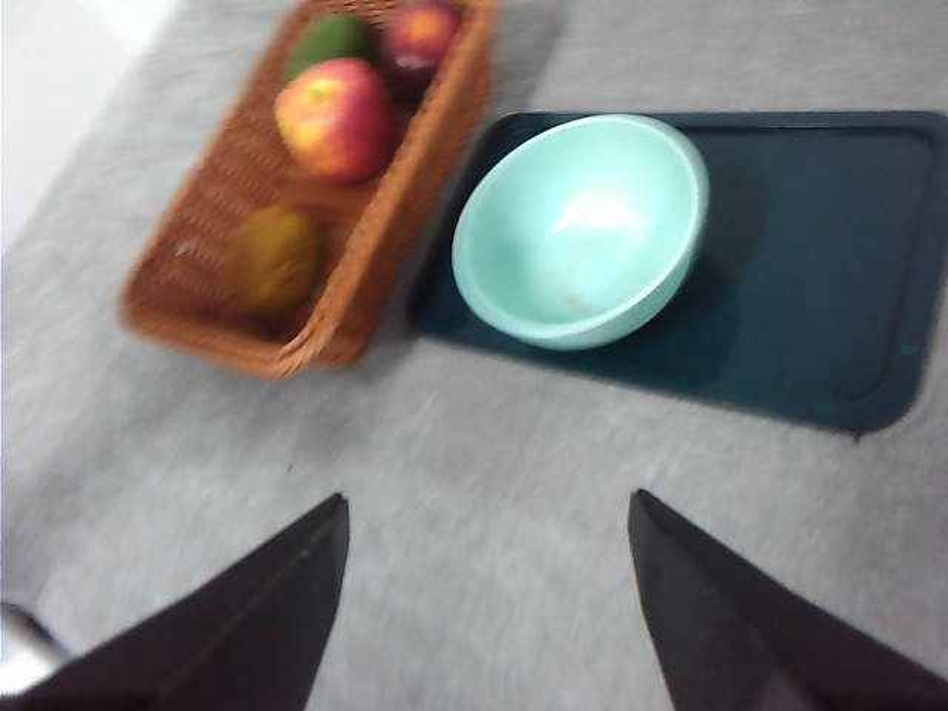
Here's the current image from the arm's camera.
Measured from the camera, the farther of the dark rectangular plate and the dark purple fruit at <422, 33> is the dark purple fruit.
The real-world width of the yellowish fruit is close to 6.5 cm.
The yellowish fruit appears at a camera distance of 42.8 cm.
